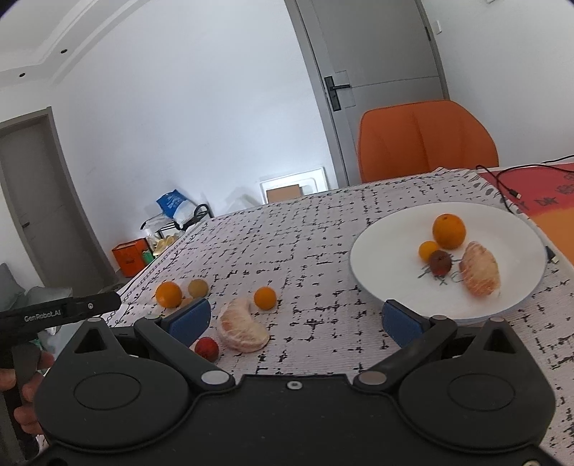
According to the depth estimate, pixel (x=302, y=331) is 0.241 meters from the camera.
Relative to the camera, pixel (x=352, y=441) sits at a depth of 0.038 meters.
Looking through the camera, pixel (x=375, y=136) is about 0.730 meters away.
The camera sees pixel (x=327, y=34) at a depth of 1.332 meters.
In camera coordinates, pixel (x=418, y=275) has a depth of 0.254 meters.
